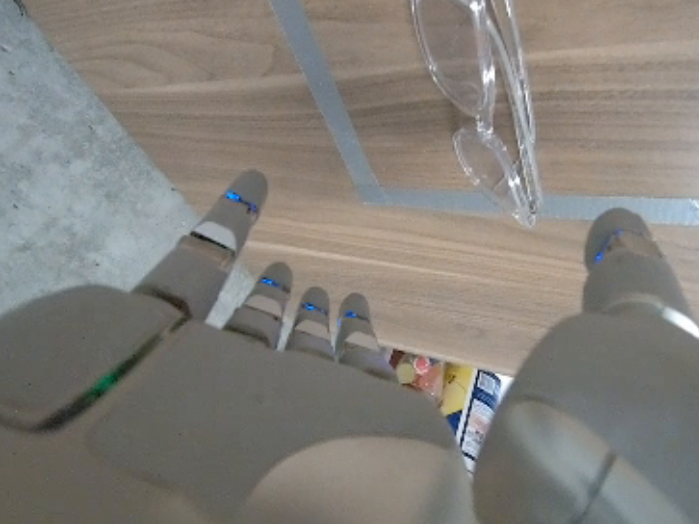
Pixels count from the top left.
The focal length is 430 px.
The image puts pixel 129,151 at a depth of 16 inches.
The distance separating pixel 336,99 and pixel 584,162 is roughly 6 inches.
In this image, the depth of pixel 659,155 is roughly 7 inches.
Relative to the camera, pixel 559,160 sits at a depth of 9 inches.
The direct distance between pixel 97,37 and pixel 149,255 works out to 7 inches.
